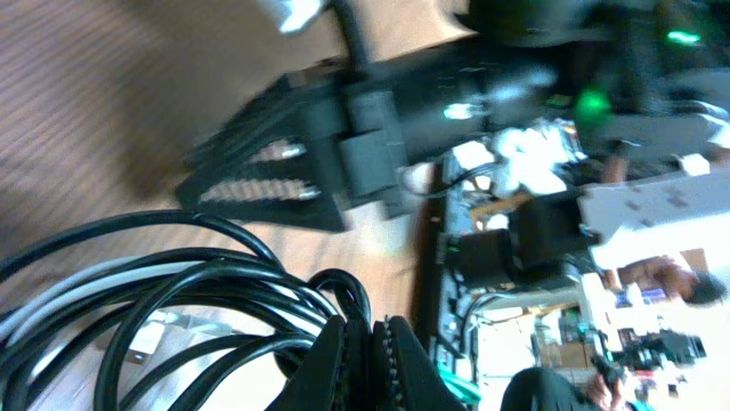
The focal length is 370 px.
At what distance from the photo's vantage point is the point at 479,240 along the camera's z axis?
1.302 feet

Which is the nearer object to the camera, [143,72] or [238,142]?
[238,142]

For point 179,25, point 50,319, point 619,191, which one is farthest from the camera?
point 619,191

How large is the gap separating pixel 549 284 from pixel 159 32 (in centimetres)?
36.8

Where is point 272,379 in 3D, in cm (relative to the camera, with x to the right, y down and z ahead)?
(-5.7, 10.4, 22.0)

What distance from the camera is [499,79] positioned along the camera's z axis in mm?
177

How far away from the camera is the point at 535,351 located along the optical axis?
2.879 metres

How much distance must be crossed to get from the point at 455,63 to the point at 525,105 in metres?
0.042

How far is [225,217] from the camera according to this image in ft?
0.557

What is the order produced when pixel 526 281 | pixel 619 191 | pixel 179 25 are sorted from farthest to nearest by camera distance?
pixel 526 281 > pixel 619 191 > pixel 179 25

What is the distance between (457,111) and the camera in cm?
17.9

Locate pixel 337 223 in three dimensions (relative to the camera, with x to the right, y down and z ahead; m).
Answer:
(-0.014, 0.008, 0.166)

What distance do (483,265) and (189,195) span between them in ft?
1.008

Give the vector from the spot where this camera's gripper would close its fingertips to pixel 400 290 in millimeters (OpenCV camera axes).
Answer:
(34, 50, 275)

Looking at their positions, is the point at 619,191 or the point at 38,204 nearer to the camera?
the point at 38,204

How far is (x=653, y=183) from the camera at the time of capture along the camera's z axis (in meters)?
0.314

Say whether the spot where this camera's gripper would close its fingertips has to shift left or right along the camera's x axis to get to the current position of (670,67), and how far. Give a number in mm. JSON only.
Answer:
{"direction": "right", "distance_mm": 132}

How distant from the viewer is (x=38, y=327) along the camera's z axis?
0.125m

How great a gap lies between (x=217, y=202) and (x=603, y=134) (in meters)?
0.184

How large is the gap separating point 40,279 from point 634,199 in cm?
39.7

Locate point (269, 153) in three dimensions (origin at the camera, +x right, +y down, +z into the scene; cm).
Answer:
(-4.1, -2.2, 15.5)

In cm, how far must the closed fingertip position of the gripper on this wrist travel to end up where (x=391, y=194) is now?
7.6

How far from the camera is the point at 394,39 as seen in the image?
21.35 inches

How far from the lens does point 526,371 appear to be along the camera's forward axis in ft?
3.873

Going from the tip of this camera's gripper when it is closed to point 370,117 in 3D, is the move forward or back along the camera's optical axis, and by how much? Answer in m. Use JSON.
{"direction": "forward", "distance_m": 0.050}

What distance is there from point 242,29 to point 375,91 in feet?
0.631

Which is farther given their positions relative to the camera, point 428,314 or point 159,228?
point 428,314
